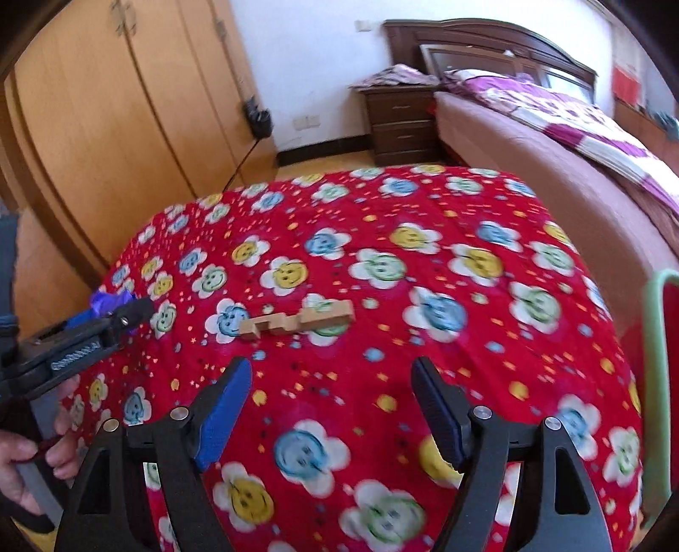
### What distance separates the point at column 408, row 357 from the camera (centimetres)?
13.9 cm.

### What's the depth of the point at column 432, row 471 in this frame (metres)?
0.095 m.

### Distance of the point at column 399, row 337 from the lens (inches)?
5.9 in.

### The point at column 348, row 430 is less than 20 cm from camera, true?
Yes.

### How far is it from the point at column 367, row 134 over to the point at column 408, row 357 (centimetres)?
170.5 cm.

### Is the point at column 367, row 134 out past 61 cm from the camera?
Yes.

